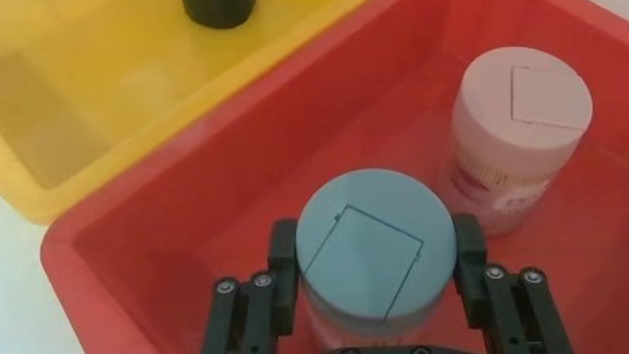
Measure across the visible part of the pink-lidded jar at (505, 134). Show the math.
True size: about 4.7 cm
Endpoints: (455, 101), (558, 170)
Size in pixels = sqrt((558 - 455)^2 + (170 - 101)^2) = 124 px
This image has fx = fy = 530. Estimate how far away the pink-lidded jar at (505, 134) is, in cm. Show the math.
Depth = focal length * true size / size in pixels = 530 * 4.7 / 124 = 20.1 cm
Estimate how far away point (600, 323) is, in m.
0.231
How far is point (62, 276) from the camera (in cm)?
16.7
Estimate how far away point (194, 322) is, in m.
0.225
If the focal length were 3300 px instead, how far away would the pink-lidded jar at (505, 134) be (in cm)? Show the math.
Depth = focal length * true size / size in pixels = 3300 * 4.7 / 124 = 125.1 cm
